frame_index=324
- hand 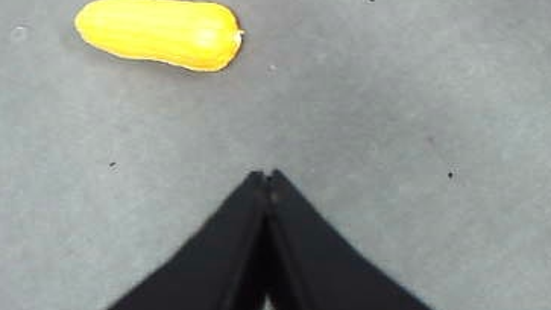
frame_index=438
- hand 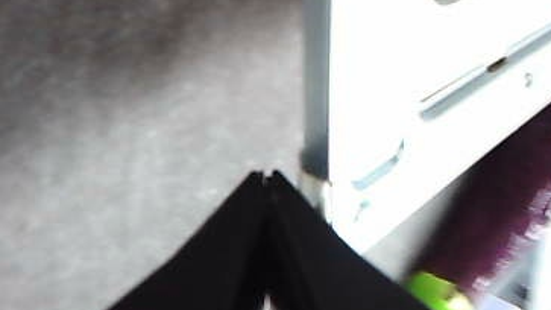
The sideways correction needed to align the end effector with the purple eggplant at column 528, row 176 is 4.2 inches right.
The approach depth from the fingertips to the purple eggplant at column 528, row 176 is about 5.7 inches.
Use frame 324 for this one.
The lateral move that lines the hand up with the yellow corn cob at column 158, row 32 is 2.9 inches left.
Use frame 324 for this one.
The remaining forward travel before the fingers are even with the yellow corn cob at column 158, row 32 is 13.7 inches.
